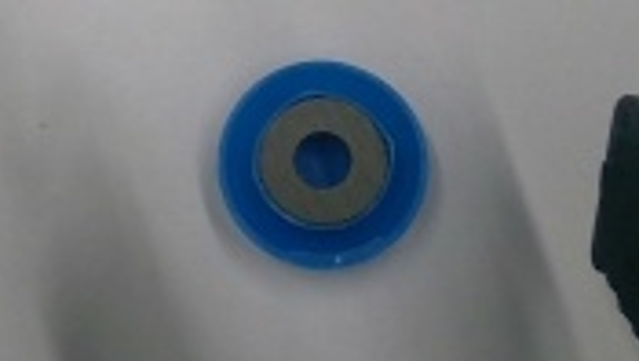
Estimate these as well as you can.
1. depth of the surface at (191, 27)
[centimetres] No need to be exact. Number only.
12
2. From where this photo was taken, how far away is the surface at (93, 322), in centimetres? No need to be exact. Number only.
12
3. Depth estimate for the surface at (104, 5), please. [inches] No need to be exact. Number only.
5
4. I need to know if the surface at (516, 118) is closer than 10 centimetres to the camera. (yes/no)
no
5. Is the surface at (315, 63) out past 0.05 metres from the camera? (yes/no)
yes
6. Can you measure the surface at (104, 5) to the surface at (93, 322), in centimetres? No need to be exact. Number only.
5
